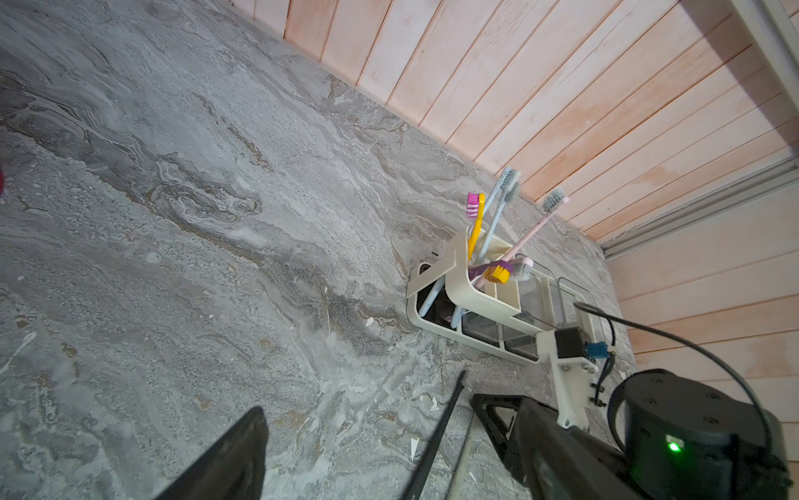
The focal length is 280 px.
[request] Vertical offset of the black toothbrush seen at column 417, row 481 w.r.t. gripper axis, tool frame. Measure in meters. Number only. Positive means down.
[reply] +0.229
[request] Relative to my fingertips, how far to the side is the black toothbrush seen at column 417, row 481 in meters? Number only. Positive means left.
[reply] -0.026
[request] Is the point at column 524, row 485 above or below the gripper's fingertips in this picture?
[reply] Below.
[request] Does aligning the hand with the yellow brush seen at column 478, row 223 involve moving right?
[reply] Yes.
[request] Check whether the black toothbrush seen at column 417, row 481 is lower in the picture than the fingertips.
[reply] Yes.
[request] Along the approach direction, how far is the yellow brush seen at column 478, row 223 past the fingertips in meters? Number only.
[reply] 0.188
